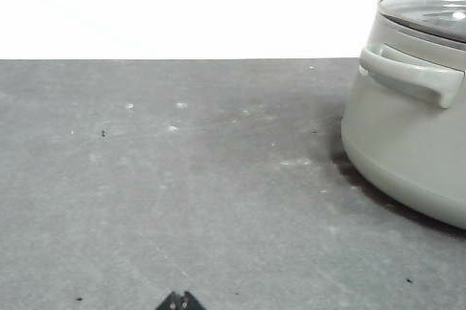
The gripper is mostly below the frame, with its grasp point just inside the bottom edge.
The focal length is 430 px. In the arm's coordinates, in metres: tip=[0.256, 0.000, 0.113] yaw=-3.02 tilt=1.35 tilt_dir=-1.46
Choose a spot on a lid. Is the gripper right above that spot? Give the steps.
Lid: at (458, 17)
Going straight down, the gripper lands: below the image
Error right in the image ~ 0.256 m
Error up in the image ~ 0.335 m
Image right, in the arm's axes = (cos(yaw), sin(yaw)) = (cos(-3.02), sin(-3.02)) = (-0.993, -0.121)
Image up, in the arm's axes = (-sin(yaw), cos(yaw)) = (0.121, -0.993)
Move = error right * image right + error up * image up = 0.256 * (-0.993, -0.121) + 0.335 * (0.121, -0.993) = (-0.214, -0.364) m
Goal = tip + move = (0.256, 0.000) + (-0.214, -0.364) = (0.042, -0.364) m
Distance to move = sqrt((-0.214)**2 + (-0.364)**2) = 0.422 m
Lined up (within 0.02 m)? 0.422 >= 0.02, so no
